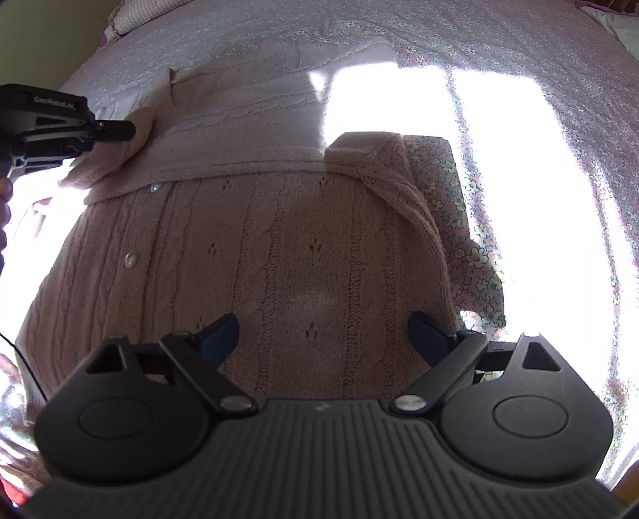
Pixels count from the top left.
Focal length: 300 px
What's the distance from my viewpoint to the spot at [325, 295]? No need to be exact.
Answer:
It's roughly 15 cm from the lens.
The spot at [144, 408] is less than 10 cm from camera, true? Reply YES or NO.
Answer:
YES.
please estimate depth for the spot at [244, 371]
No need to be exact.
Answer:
Close to 14 cm.
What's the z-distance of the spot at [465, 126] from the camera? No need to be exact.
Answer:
Somewhere near 22 cm.
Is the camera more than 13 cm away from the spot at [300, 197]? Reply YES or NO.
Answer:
YES.
